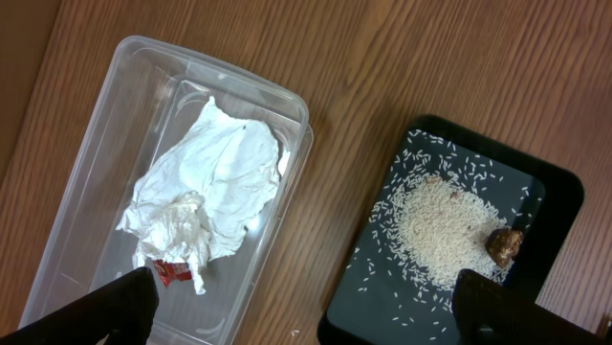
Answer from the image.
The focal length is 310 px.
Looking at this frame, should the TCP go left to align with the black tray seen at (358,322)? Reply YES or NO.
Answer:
NO
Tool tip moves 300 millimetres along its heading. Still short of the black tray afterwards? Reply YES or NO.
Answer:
NO
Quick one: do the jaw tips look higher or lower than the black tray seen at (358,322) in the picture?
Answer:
higher
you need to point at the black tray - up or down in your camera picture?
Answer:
down
